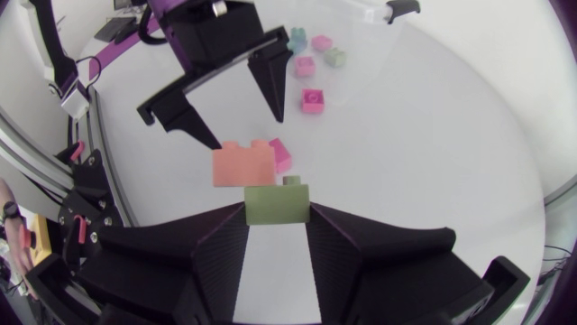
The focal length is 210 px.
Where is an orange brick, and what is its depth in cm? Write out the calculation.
Position in the image: (243, 165)
Edges: (213, 164), (274, 162)
Span in pixels = √((274 − 213)² + (164 − 162)²) = 61 px
Physical span ≈ 3.2 cm
Distance = focal length × physical span / span in pixels = 210 × 3.2 / 61 = 11.0 cm
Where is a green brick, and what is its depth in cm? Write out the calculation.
Position in the image: (277, 204)
Edges: (245, 202), (308, 198)
Span in pixels = √((308 − 245)² + (202 − 198)²) = 63 px
Physical span ≈ 3.1 cm
Distance = focal length × physical span / span in pixels = 210 × 3.1 / 63 = 10.3 cm
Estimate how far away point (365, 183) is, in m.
0.247
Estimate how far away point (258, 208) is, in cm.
9.8
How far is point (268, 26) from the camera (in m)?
0.446
